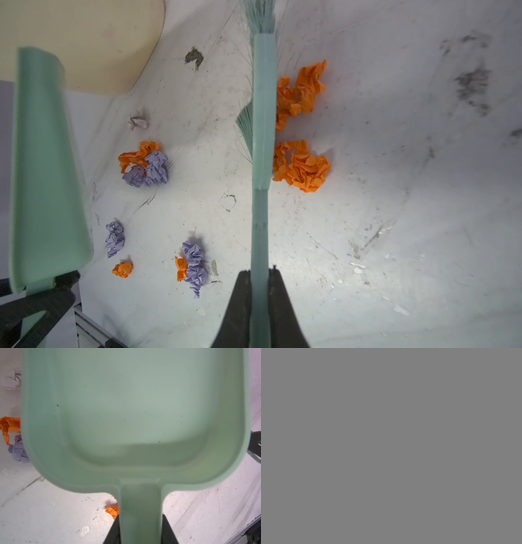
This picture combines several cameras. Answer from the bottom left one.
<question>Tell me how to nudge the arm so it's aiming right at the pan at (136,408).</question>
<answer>0.3 cm to the left, 7.2 cm up</answer>
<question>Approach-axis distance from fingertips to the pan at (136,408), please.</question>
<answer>~3.7 cm</answer>
